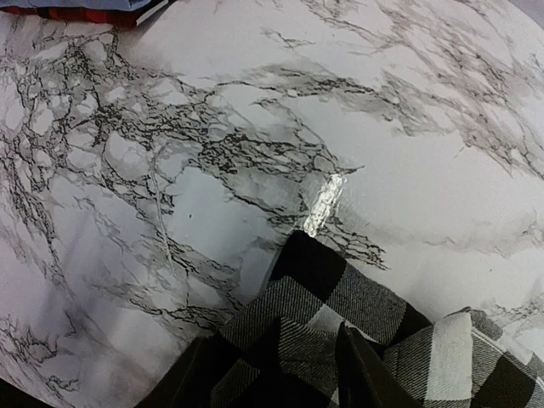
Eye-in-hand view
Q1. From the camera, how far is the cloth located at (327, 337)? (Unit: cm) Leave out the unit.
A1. 10.7

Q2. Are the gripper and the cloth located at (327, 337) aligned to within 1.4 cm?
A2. No

